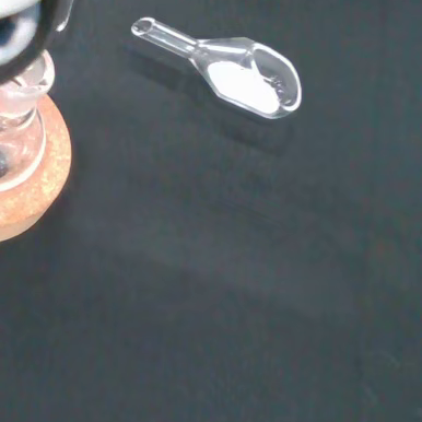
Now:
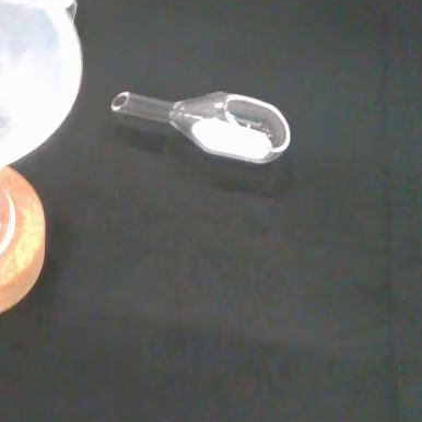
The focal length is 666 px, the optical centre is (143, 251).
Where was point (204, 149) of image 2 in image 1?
[217, 93]
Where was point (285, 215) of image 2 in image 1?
[284, 174]
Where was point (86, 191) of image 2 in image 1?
[100, 118]
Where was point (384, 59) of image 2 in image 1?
[382, 29]
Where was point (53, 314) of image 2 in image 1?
[61, 246]
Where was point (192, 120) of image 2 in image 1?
[210, 61]
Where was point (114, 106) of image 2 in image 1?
[135, 30]
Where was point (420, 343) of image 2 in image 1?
[383, 312]
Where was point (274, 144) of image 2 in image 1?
[285, 101]
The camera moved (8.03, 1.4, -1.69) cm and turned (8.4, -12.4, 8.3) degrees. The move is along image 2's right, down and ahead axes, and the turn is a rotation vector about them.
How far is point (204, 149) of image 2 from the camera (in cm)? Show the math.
In image 1: (217, 93)
Lens distortion: small
With the camera's turn undone = (217, 93) rotated by (-8.4, 12.4, -8.3) degrees = (347, 169)
Shift in x = 347 - 204 = 143 px
Pixels from centre = 347 - 143 = 204 px
Depth = (focal length · move right - pixels from centre · move ahead) / shift = (666 · 8.03 - 204 · (-1.69)) / 143 = (5347.98 - (-344.76)) / 143 = 5692.74 / 143 = 39.8 cm
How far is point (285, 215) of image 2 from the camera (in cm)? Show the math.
In image 1: (284, 174)
Lens distortion: small
With the camera's turn undone = (284, 174) rotated by (-8.4, 12.4, -8.3) degrees = (436, 238)
Shift in x = 436 - 285 = 151 px
Pixels from centre = 436 - 143 = 293 px
Depth = (focal length · move right - pixels from centre · move ahead) / shift = (666 · 8.03 - 293 · (-1.69)) / 151 = (5347.98 - (-495.17)) / 151 = 5843.15 / 151 = 38.7 cm
